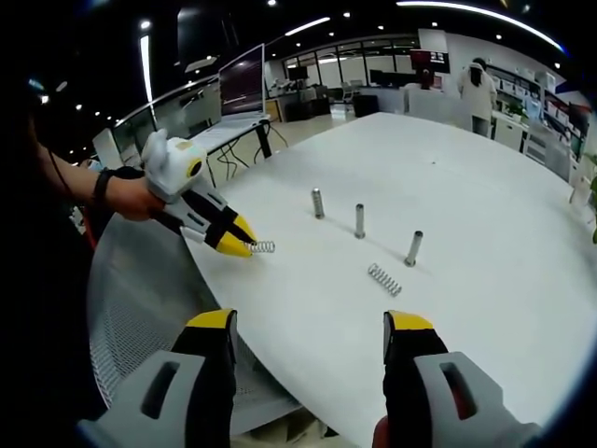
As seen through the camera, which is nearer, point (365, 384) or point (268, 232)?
point (365, 384)

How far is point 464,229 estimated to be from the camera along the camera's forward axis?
0.267 meters

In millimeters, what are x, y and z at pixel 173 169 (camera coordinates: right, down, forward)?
(-147, -65, 176)

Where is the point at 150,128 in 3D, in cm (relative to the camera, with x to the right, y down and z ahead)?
(-463.4, -298.0, 394.4)

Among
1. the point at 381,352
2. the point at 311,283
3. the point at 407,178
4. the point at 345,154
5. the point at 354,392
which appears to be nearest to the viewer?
the point at 354,392

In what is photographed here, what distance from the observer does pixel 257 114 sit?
0.516m

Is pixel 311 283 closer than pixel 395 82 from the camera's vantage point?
Yes

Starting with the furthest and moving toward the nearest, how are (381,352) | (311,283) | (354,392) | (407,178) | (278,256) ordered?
1. (407,178)
2. (278,256)
3. (311,283)
4. (381,352)
5. (354,392)

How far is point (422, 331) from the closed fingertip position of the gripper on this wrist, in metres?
0.075

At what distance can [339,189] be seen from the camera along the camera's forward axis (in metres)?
0.418

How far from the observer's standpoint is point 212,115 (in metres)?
4.759

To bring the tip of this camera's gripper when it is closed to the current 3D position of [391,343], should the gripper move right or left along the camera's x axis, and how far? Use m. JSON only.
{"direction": "right", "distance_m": 0.035}

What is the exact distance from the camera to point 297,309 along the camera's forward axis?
0.236m

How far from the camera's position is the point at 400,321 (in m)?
0.084

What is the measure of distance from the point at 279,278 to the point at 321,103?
5.375 metres

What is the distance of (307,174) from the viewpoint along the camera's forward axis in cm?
50.3

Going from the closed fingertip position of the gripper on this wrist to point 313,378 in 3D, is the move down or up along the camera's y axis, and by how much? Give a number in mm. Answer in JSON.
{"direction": "down", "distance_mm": 99}

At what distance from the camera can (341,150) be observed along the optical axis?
58.7 cm

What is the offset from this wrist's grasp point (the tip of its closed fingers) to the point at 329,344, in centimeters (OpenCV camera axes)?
(2.3, 7.0, 6.9)

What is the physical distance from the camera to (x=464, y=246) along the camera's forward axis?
0.798 ft

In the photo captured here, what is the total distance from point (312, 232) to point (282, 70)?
6536 mm

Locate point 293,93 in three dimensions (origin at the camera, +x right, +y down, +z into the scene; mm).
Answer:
(-335, -3517, 4304)

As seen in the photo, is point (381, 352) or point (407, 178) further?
point (407, 178)

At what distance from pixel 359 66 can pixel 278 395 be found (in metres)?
6.560

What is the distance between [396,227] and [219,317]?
0.297 m

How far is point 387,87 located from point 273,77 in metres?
3.365

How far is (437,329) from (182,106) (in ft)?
22.161
